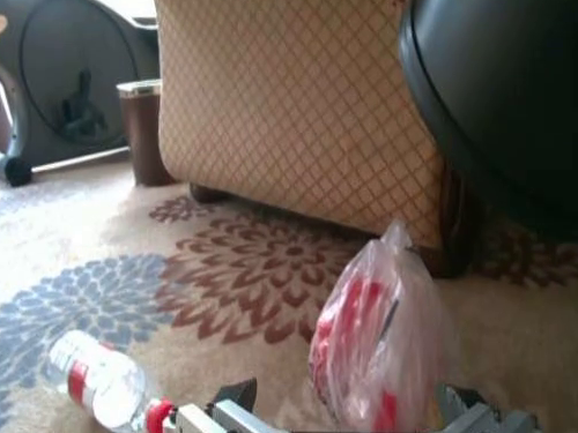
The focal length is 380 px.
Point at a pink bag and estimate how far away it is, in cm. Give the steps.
Position in the image: (375, 331)
Endpoints: (311, 376), (443, 306)
Apparent size = √((443 − 311)² + (376 − 306)²) = 149 px
True size ≈ 13.4 cm
Distance from the camera = focal length × true size / apparent size = 380 × 13.4 / 149 = 34.2 cm
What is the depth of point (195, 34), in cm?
86.5
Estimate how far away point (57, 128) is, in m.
1.553
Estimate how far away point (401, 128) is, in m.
0.598
